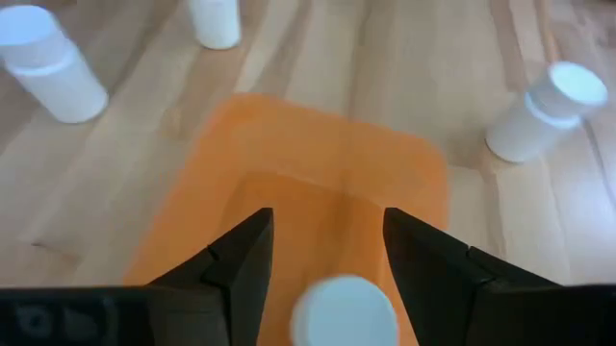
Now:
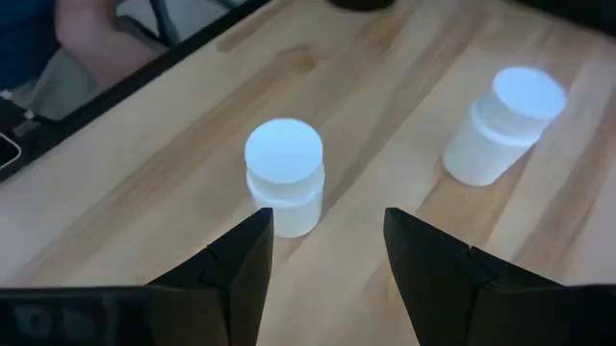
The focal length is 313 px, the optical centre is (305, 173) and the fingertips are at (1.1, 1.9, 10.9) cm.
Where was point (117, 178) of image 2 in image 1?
out of view
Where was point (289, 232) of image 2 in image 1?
[68, 112]
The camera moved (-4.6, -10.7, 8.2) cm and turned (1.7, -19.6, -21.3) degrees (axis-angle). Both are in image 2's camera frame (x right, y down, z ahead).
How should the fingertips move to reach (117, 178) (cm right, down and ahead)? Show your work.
Same point in image 1: out of view, so can't triangulate
Estimated depth ≈ 21.4 cm
Right of the camera ≈ -13.0 cm
Down from the camera ≈ 0.3 cm
Offset = (right, down, depth) - fingertips = (-13.0, 0.3, 21.4) - (1.1, 1.9, 10.9) = (-14.1, -1.6, 10.5) cm
Between the fingers? no
